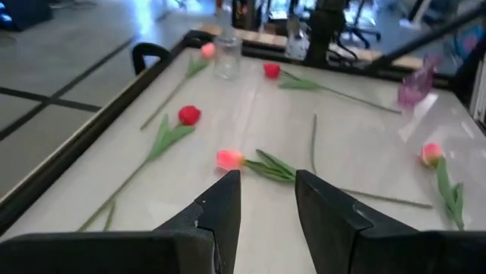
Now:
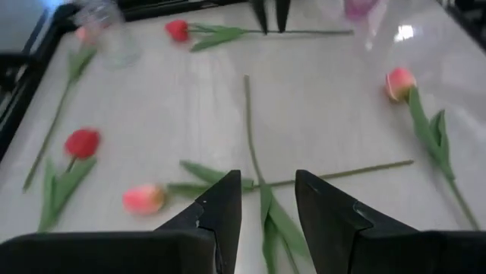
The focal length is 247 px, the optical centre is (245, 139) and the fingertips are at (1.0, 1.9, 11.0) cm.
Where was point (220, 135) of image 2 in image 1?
[289, 143]
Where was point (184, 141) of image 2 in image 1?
[261, 139]
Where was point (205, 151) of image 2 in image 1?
[275, 149]
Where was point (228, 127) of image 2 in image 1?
[295, 141]
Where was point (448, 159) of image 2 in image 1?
[461, 213]
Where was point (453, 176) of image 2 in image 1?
[463, 225]
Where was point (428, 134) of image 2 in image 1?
[448, 192]
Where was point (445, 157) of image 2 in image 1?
[459, 211]
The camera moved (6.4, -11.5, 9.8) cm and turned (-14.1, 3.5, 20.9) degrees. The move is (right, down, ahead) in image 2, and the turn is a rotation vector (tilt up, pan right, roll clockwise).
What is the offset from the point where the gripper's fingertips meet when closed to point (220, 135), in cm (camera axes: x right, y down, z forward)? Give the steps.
Match in image 1: (289, 143)
Lens distortion: small
Corrected for the turn = (289, 143) rotated by (14.1, -3.5, -20.9) degrees = (262, 69)
Parallax in y = 69 − 135 = -66 px
Pixels from centre = 69 − 139 = -70 px
Depth = (focal length × move down − pixels from centre × move ahead) ÷ parallax = (247 × (-11.5) − (-70) × 9.8) ÷ (-66) = (-2840.5 − (-686)) ÷ (-66) = -2154.5 ÷ (-66) = 32.6 cm
Right of the camera = (x − centre x) × depth ÷ focal length = (220 − 245) × 32.6 ÷ 247 = -3.3 cm
Down from the camera = (y − centre y) × depth ÷ focal length = (135 − 139) × 32.6 ÷ 247 = -0.5 cm
Offset = (right, down, depth) − fingertips = (-3.3, -0.5, 32.6) − (1.0, 1.9, 11.0) = (-4.3, -2.4, 21.6) cm
Would closing now pinch that exact spot? no
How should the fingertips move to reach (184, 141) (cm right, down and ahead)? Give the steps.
Match in image 1: (261, 139)
Lens distortion: small
Corrected for the turn = (261, 139) rotated by (14.1, -3.5, -20.9) degrees = (234, 75)
Parallax in y = 75 − 141 = -66 px
Pixels from centre = 75 − 139 = -64 px
Depth = (focal length × move down − pixels from centre × move ahead) ÷ parallax = (247 × (-11.5) − (-64) × 9.8) ÷ (-66) = (-2840.5 − (-627.2)) ÷ (-66) = -2213.3 ÷ (-66) = 33.5 cm
Right of the camera = (x − centre x) × depth ÷ focal length = (184 − 245) × 33.5 ÷ 247 = -8.3 cm
Down from the camera = (y − centre y) × depth ÷ focal length = (141 − 139) × 33.5 ÷ 247 = 0.3 cm
Offset = (right, down, depth) − fingertips = (-8.3, 0.3, 33.5) − (1.0, 1.9, 11.0) = (-9.3, -1.6, 22.5) cm
Would closing now pinch that exact spot? no
